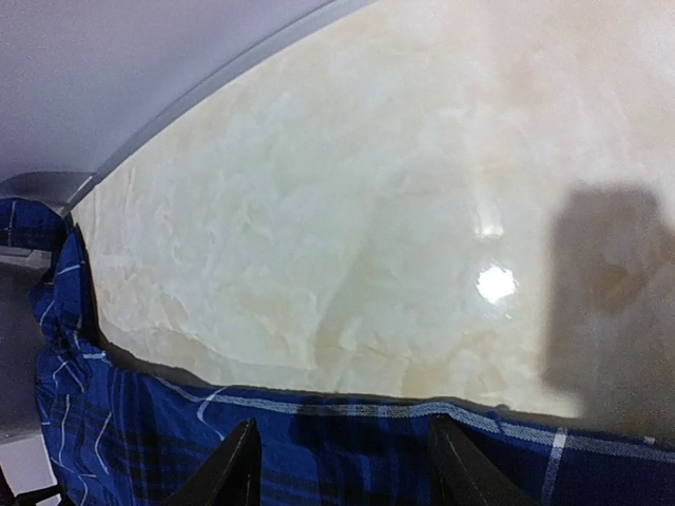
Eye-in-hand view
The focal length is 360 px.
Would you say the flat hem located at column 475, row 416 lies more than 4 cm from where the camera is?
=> yes
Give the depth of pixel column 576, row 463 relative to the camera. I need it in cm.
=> It's about 6.9 cm away.
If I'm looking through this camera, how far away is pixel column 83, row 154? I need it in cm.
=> 25.2 cm, roughly.
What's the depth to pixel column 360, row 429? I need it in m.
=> The camera is 0.107 m from pixel column 360, row 429.
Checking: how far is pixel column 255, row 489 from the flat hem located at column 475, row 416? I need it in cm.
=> Approximately 6.5 cm.
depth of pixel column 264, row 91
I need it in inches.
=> Its depth is about 5.9 in.
